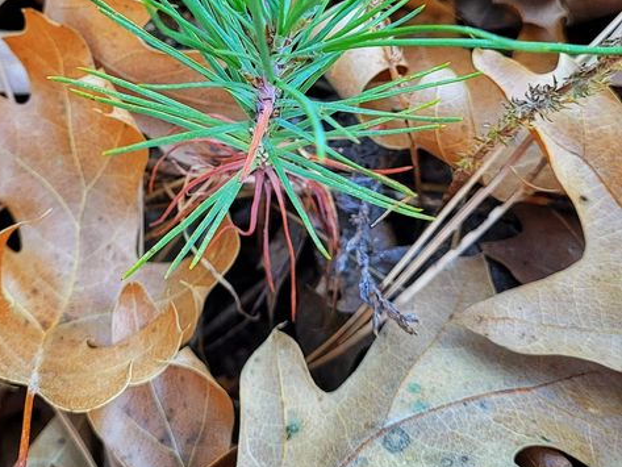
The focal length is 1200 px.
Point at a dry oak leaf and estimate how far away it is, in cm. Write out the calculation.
Location: (71, 238)
Opposite edges: (25, 15), (104, 400)
Apparent span = √((104 - 25)² + (400 - 15)²) = 393 px
True span ≈ 7.6 cm
Depth = focal length · true span / apparent span = 1200 · 7.6 / 393 = 23.2 cm
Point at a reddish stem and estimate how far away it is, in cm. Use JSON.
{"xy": [21, 454], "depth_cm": 21.3}
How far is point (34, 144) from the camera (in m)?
0.238
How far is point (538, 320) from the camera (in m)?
0.209
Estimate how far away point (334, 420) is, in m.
0.213
